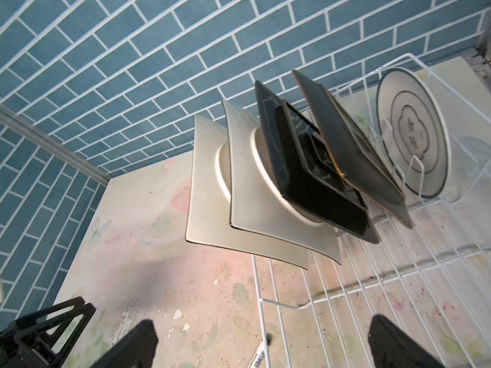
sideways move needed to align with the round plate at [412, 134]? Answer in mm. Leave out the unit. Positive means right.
+231

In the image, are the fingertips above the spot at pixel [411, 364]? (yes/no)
yes

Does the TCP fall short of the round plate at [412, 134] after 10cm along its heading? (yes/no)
yes

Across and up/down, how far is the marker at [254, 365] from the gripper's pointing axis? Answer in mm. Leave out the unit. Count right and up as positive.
(-6, -276)

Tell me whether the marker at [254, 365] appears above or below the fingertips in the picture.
below

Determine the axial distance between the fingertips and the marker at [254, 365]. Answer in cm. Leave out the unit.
13.7

